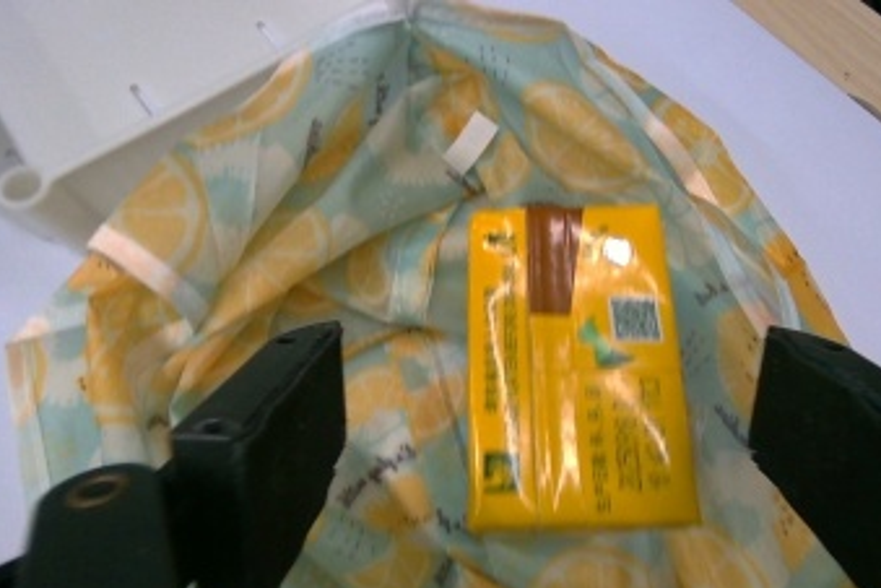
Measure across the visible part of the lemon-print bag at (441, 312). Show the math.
Actual span ≈ 26.9 cm
Edges: (42, 312), (827, 312)
Span in pixels = 827 - 42 = 785 px
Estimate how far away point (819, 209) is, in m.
0.254
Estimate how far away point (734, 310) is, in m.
0.202
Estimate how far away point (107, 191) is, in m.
0.209
